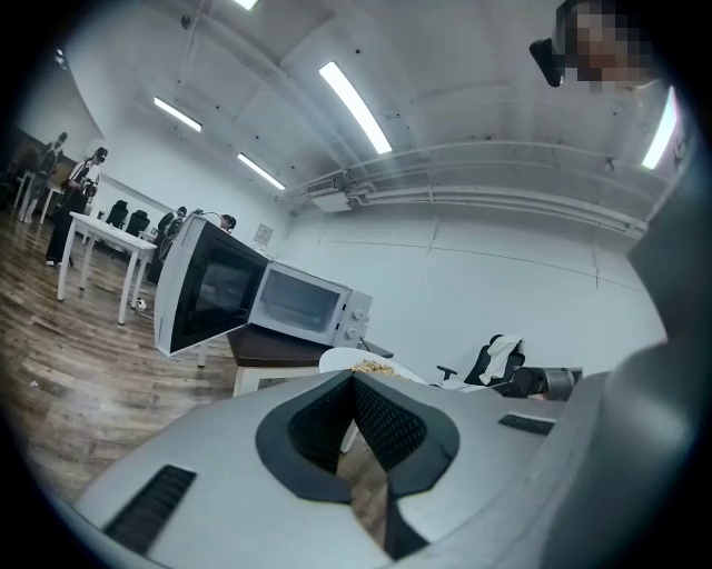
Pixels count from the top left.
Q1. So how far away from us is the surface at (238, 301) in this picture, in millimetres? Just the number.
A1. 455

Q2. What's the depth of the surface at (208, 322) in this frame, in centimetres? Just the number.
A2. 29.9

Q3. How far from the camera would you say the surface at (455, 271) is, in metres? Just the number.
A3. 2.138

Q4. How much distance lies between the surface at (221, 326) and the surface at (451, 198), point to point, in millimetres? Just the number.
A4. 2692

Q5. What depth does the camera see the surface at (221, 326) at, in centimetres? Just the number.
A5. 35.5

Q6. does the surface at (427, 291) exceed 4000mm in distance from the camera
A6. no

